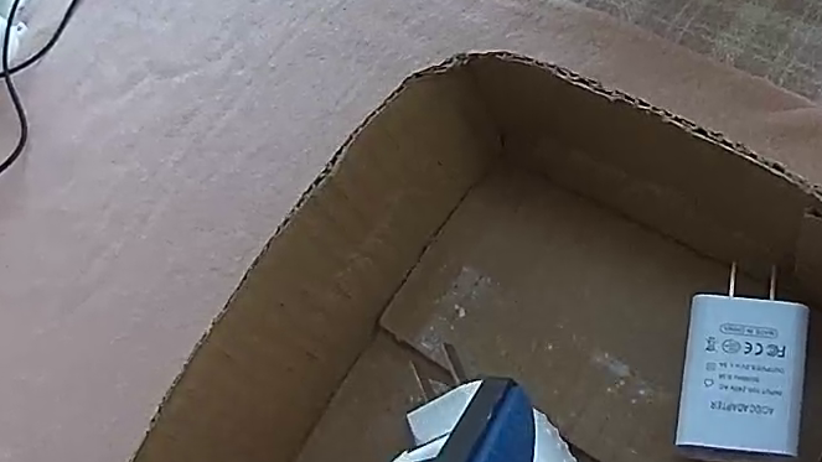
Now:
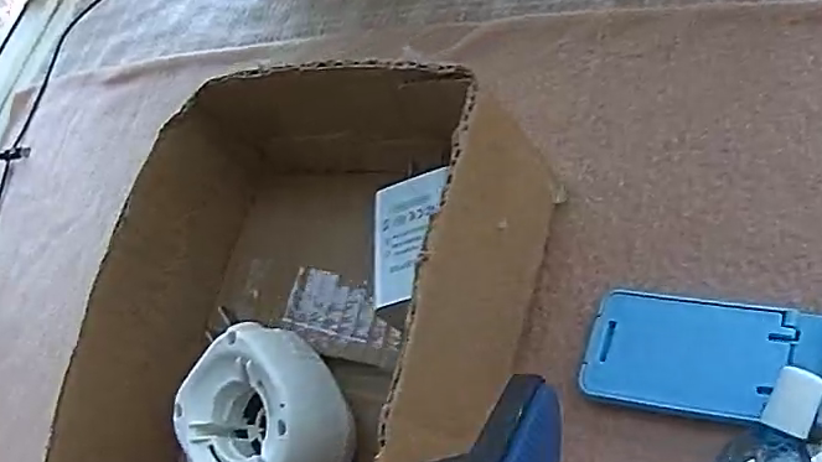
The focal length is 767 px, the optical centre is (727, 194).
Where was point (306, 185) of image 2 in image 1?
[557, 203]
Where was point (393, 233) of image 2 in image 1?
[720, 359]
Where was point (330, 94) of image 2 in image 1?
[680, 157]
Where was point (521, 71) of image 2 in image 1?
out of view
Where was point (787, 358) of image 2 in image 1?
out of view
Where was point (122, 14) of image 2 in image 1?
out of view
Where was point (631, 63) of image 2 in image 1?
out of view
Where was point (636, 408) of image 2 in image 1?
out of view
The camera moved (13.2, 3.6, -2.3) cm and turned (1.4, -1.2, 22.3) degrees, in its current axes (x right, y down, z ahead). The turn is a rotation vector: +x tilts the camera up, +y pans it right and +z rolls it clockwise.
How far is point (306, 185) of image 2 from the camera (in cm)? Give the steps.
Same point in image 1: (557, 203)
Lens distortion: too large to triangulate
Depth by eye ~ 29.3 cm
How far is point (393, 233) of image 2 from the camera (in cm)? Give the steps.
Same point in image 1: (720, 359)
Lens distortion: too large to triangulate
Depth by eye ~ 23.7 cm
